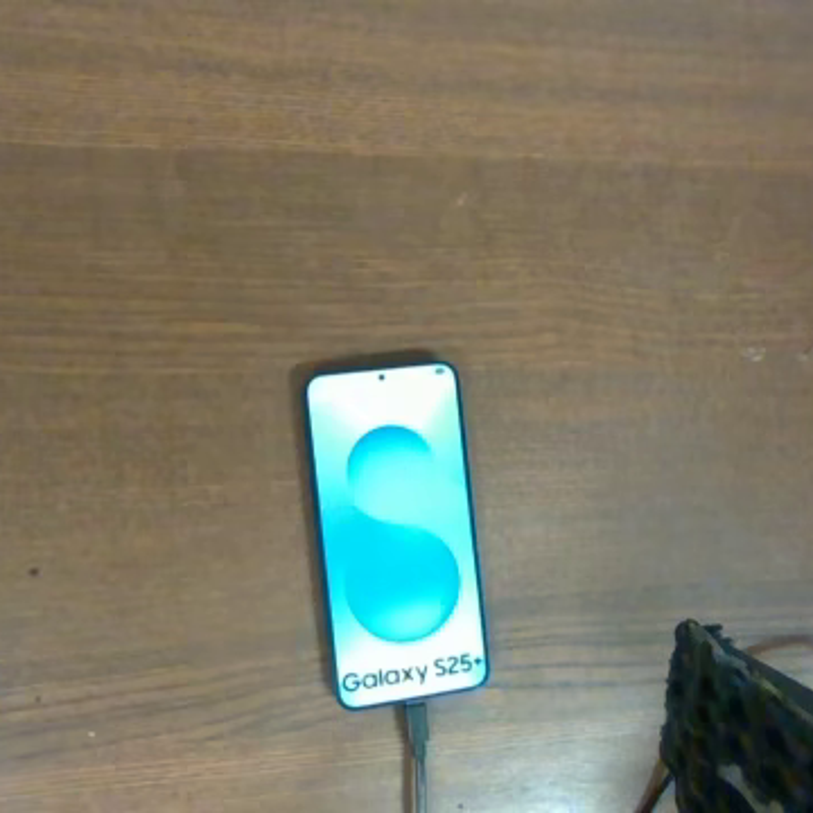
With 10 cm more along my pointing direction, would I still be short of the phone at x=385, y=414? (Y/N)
Y
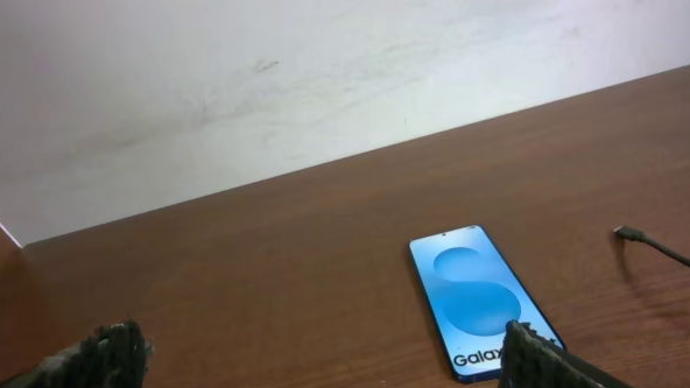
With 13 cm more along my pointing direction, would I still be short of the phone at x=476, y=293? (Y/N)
Y
